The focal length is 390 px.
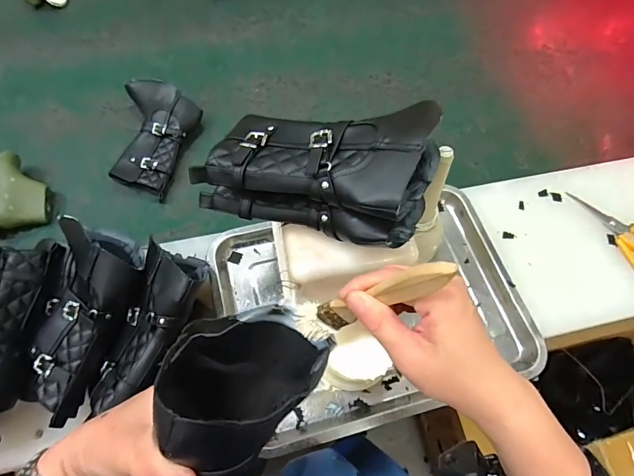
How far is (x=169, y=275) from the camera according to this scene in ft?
1.443

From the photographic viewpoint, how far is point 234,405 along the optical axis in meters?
0.268

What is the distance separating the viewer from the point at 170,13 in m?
0.854

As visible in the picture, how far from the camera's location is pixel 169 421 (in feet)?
0.708

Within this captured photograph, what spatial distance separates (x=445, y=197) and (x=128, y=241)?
450mm

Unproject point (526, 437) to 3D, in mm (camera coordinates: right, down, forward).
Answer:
(118, 112, 222)

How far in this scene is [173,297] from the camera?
0.432 m

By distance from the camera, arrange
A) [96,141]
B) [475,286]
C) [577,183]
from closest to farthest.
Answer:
[475,286]
[577,183]
[96,141]

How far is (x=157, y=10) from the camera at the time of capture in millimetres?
862

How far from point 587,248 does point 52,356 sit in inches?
28.02

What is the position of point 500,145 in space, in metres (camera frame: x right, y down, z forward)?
(0.338, -0.171, 0.726)

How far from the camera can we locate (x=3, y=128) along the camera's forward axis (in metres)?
0.688

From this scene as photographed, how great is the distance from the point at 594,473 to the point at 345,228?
233 mm

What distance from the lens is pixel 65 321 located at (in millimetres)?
440

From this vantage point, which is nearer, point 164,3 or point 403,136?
point 403,136

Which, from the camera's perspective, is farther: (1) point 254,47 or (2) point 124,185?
(1) point 254,47

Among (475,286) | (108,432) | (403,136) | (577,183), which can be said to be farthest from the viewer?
(577,183)

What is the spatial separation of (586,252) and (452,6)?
627 millimetres

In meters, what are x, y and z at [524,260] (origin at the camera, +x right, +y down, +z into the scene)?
(0.300, 0.032, 0.571)

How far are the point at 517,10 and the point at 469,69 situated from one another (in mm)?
275

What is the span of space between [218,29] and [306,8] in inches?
9.10

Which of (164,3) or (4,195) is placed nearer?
(4,195)

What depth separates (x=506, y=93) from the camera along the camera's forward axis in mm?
774
